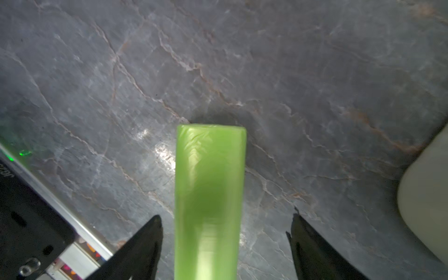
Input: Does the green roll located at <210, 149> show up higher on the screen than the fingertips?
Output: yes
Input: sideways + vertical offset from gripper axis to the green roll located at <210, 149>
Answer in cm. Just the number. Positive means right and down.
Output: -1.0, -3.5
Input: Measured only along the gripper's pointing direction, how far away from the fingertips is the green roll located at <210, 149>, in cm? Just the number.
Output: 2.6
